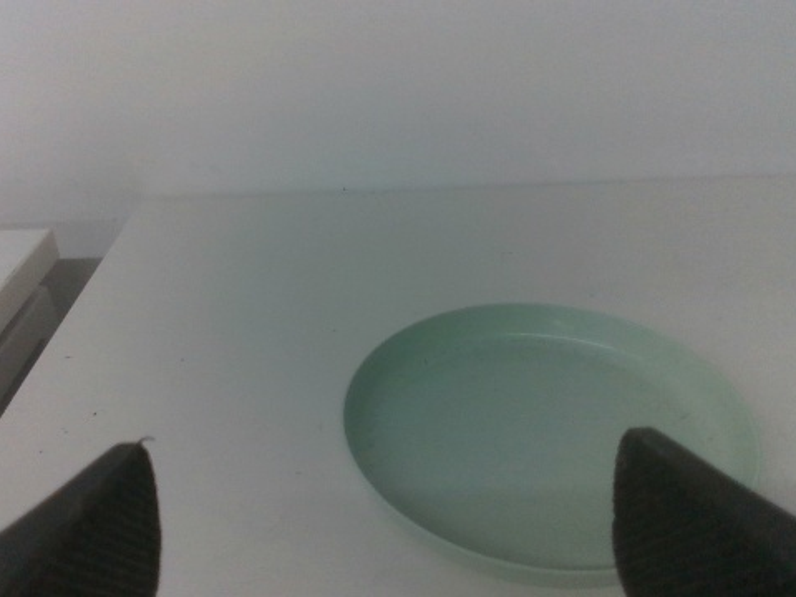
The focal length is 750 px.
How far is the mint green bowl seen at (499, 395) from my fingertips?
11.3 inches.
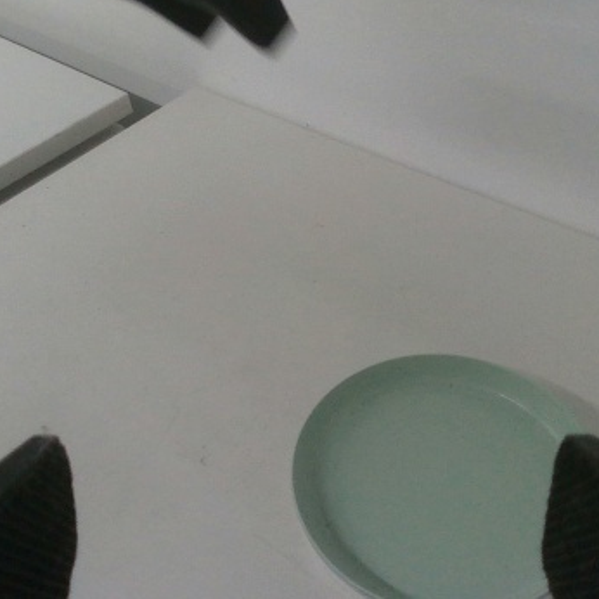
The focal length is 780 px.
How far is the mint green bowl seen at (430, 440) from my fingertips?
16.8 inches.
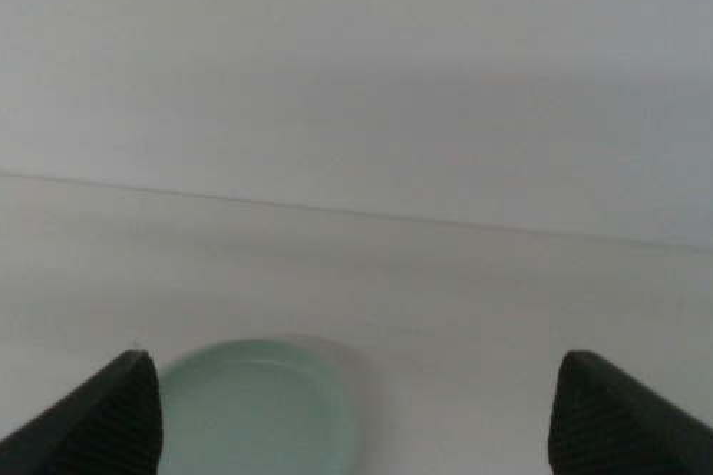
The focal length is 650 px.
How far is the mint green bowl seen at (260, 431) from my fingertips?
16.2 inches.
